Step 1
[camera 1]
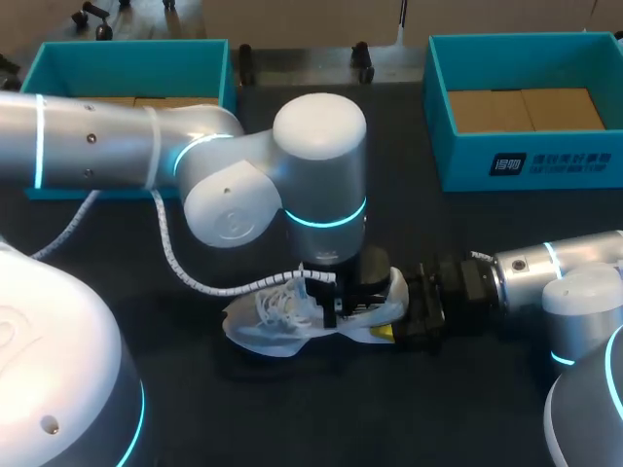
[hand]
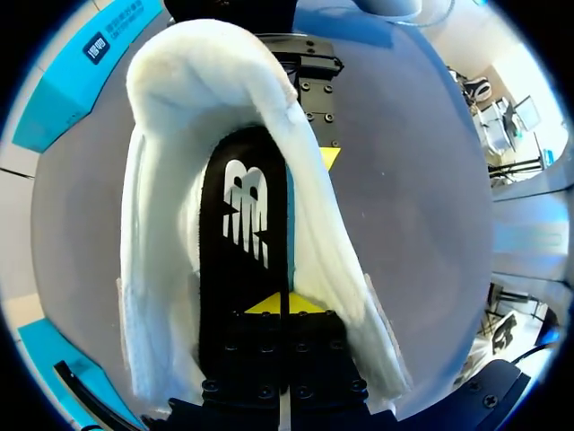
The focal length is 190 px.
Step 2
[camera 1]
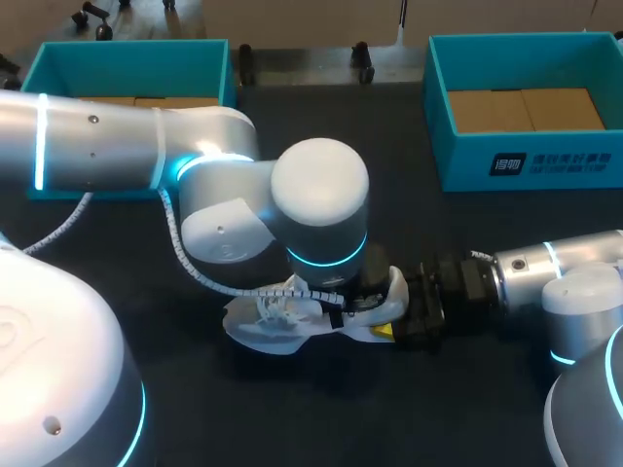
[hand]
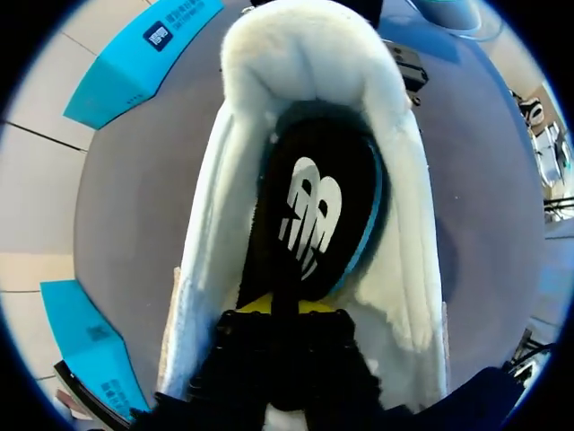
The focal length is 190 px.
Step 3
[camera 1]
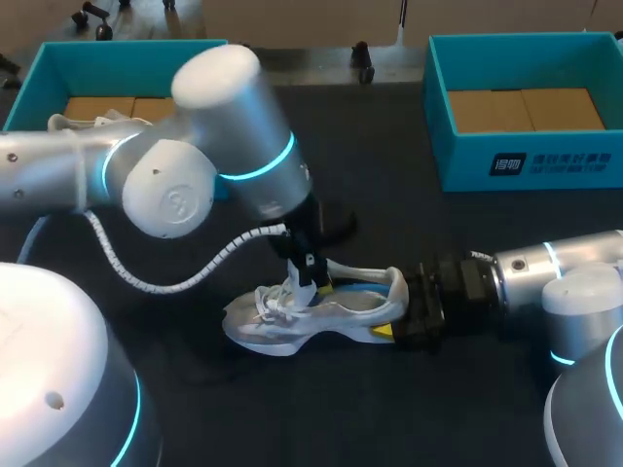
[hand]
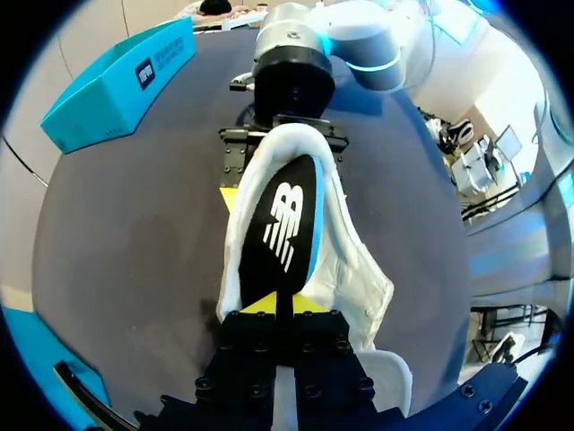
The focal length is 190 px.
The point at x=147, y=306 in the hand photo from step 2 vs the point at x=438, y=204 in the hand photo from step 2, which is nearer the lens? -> The point at x=438, y=204 in the hand photo from step 2.
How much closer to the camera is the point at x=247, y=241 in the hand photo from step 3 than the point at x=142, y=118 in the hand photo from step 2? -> 8.5 centimetres.
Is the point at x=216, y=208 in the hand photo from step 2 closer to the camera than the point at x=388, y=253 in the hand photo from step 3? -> Yes.
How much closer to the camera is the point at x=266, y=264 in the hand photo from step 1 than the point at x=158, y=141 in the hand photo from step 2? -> 7.4 centimetres.
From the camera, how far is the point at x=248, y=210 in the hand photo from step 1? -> 10.5 centimetres.
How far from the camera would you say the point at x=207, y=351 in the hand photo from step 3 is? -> 15.4 centimetres.
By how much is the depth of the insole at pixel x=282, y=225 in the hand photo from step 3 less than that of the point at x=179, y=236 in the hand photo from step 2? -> 5.0 centimetres.
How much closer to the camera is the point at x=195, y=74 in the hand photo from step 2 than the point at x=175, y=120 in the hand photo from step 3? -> 6.1 centimetres.
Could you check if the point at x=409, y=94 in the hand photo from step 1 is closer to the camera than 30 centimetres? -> Yes.
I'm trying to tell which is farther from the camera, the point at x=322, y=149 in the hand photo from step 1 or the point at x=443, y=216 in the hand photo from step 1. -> The point at x=443, y=216 in the hand photo from step 1.
